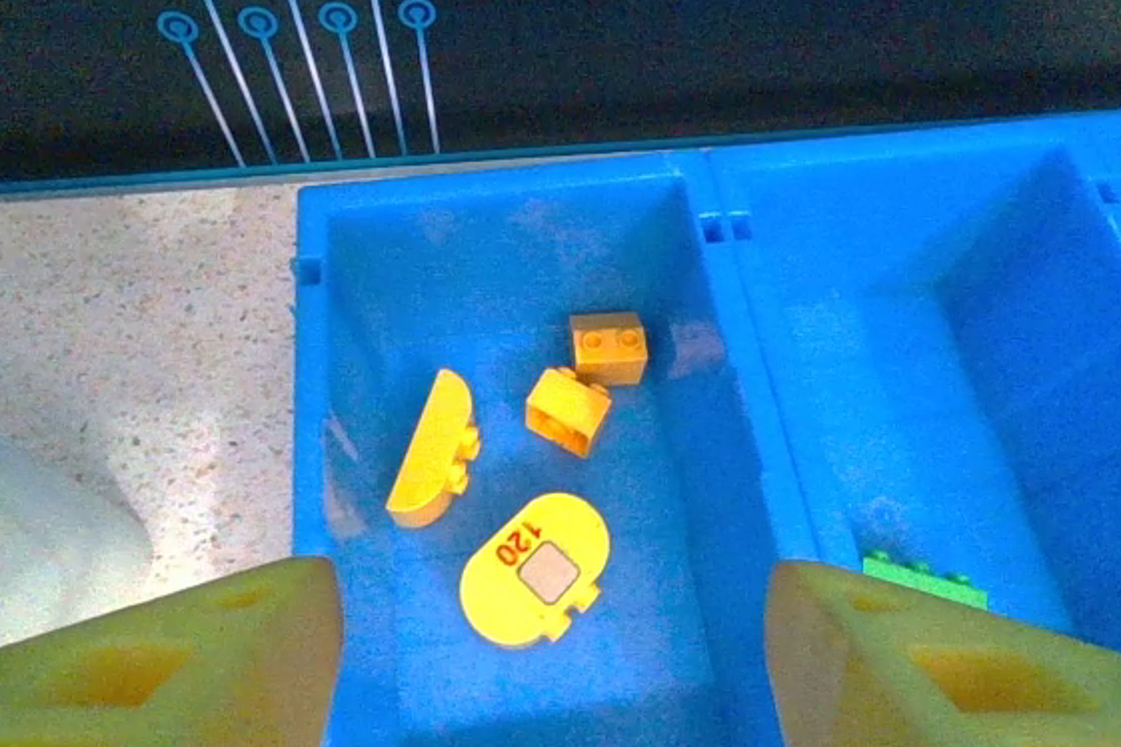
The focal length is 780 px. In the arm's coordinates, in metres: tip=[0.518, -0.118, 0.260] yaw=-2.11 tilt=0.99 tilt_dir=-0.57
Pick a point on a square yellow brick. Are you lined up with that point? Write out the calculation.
Square yellow brick: at (608, 342)
Where the gripper would land if lowered vertically: (520, 707)
Gap right in the image ≈ 0.035 m
Gap up in the image ≈ 0.144 m
Image right, in the arm's axes = (cos(yaw), sin(yaw)) = (cos(-2.11), sin(-2.11)) = (-0.513, -0.858)
Image up, in the arm's axes = (-sin(yaw), cos(yaw)) = (0.858, -0.513)
Move = gap right × image right + gap up × image up = 0.035 × (-0.513, -0.858) + 0.144 × (0.858, -0.513) = (0.106, -0.104) m
New position = tip + move = (0.518, -0.118) + (0.106, -0.104) = (0.624, -0.222) m
Distance to move = √(0.106² + (-0.104)²) = 0.148 m
Lined up (within 0.02 m)? 0.148 ≥ 0.02, so no
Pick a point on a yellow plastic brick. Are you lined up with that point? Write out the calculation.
Yellow plastic brick: at (542, 566)
Where the gripper would land if lowered vertically: (520, 707)
Gap right in the image ≈ 0.007 m
Gap up in the image ≈ 0.047 m
Image right, in the arm's axes = (cos(yaw), sin(yaw)) = (cos(-2.11), sin(-2.11)) = (-0.513, -0.858)
Image up, in the arm's axes = (-sin(yaw), cos(yaw)) = (0.858, -0.513)
Move = gap right × image right + gap up × image up = 0.007 × (-0.513, -0.858) + 0.047 × (0.858, -0.513) = (0.037, -0.030) m
New position = tip + move = (0.518, -0.118) + (0.037, -0.030) = (0.555, -0.148) m
Distance to move = √(0.037² + (-0.030)²) = 0.048 m
Lined up (within 0.02 m)? 0.048 ≥ 0.02, so no
